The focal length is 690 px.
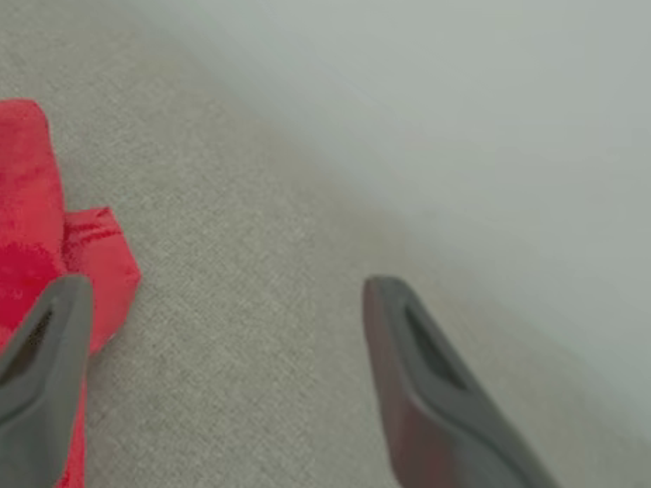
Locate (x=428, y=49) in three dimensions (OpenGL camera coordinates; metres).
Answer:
(0.080, 0.155, -0.568)

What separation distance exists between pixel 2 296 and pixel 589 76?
44.0cm

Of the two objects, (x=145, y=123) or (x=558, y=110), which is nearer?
(x=145, y=123)

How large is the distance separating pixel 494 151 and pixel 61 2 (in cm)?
35.5

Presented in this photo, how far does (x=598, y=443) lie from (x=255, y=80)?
42.3cm

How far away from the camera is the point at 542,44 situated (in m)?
0.529

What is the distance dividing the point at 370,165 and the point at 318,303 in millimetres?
295

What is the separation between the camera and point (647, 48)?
1.645 ft

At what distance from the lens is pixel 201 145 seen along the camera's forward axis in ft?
1.348

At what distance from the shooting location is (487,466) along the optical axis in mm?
77

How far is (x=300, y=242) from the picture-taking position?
398 mm

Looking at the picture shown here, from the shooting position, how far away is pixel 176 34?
667 mm

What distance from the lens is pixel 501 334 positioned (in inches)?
17.50

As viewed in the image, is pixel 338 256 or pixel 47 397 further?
pixel 338 256

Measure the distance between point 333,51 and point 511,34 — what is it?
148mm

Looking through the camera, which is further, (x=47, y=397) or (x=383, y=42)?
(x=383, y=42)

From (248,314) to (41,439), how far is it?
0.863 ft

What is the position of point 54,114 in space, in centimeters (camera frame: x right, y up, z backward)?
(-14.9, 7.2, -36.2)

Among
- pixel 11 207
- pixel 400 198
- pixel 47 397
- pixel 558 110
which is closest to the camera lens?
pixel 47 397

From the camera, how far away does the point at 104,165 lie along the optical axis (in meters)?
0.357

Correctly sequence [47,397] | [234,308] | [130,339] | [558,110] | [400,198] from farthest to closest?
1. [400,198]
2. [558,110]
3. [234,308]
4. [130,339]
5. [47,397]

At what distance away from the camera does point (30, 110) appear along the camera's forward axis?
29.1 cm

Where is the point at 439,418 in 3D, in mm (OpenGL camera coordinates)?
(13, -20, -82)
